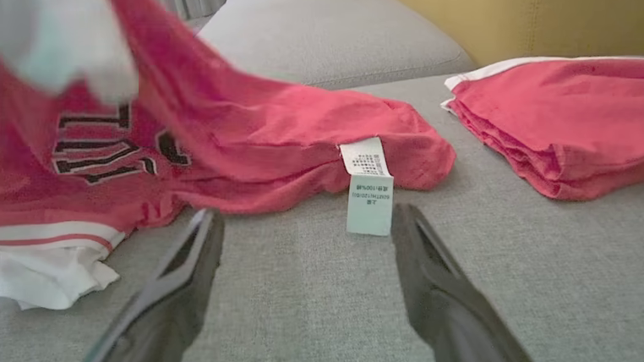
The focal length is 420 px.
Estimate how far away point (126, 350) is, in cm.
6.8
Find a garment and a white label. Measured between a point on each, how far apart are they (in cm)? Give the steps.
Garment: pixel (599, 124), depth ≈ 25.4 cm
White label: pixel (362, 154), depth ≈ 25.0 cm
Gap in the image plane ≈ 14.9 cm
Depth gap = 25.4 − 25.0 = 0.4 cm
Total distance = √(gap in the image plane² + depth gap²) = √(14.9² + 0.4²) = 14.9 cm
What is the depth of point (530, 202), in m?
0.244
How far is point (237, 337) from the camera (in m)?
0.202
